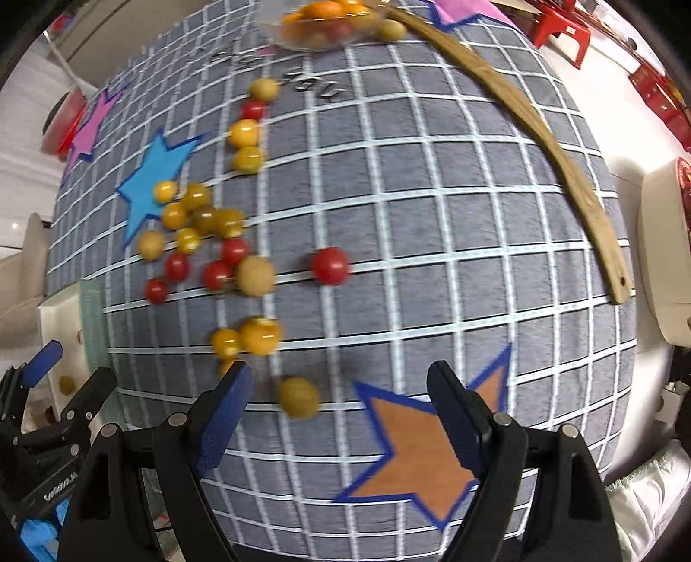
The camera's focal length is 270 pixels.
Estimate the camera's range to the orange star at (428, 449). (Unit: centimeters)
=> 14.9 cm
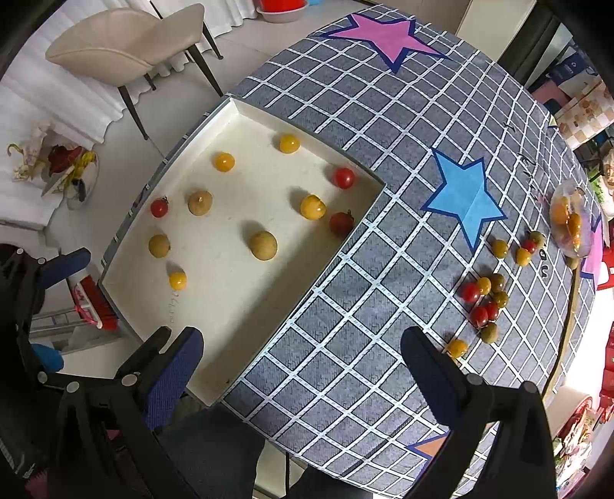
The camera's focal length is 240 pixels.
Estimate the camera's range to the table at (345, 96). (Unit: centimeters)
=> 24.7 cm
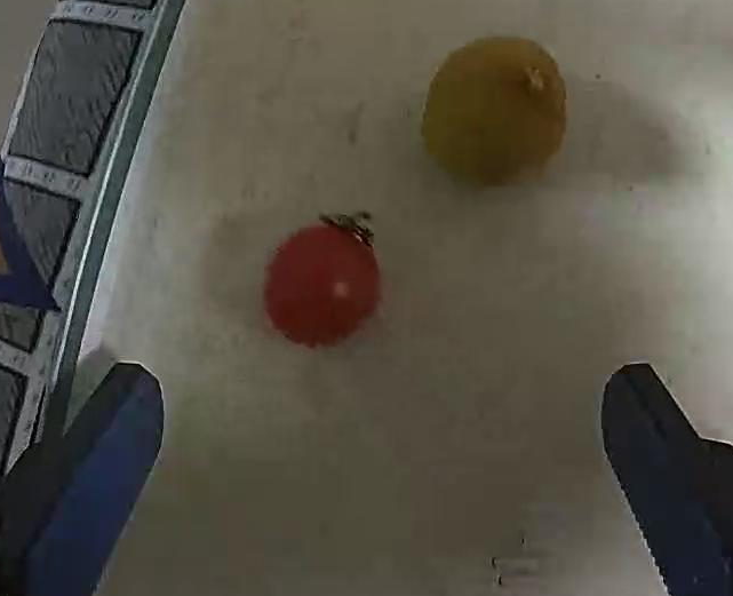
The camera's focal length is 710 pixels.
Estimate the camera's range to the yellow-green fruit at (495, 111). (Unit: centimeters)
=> 11.4 cm
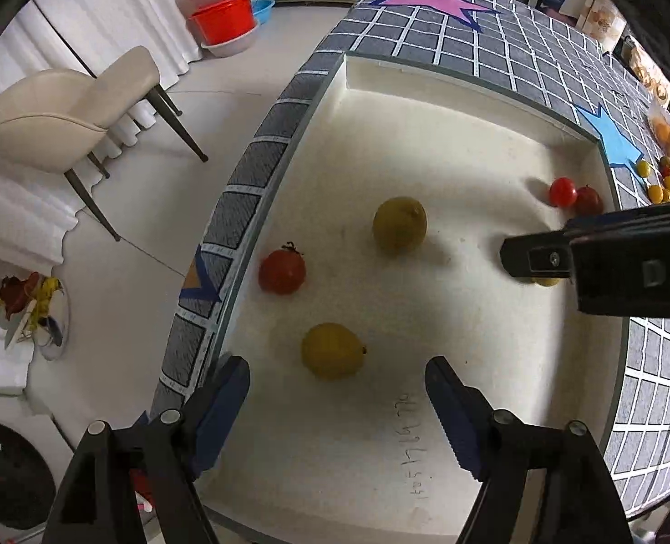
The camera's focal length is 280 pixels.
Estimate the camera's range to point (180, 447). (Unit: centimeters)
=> 5.9 cm
